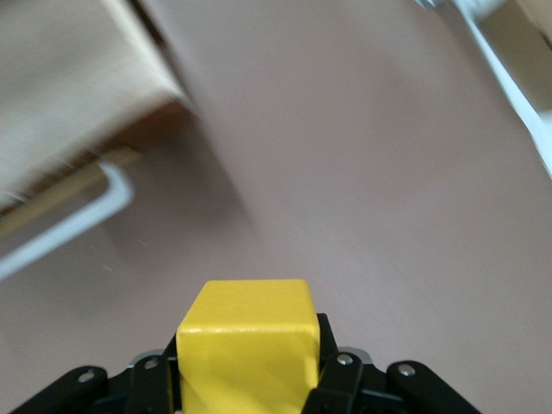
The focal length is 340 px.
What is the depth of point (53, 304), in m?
0.423
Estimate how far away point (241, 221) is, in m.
0.428
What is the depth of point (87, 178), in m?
0.305
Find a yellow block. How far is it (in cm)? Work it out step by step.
Pixel: (247, 335)
Edges: (177, 346), (319, 346)
Size in the image = 319 - 177 = 142 px
Actual size: about 5.0 cm
Depth = focal length * actual size / size in the image = 340 * 5.0 / 142 = 12.0 cm
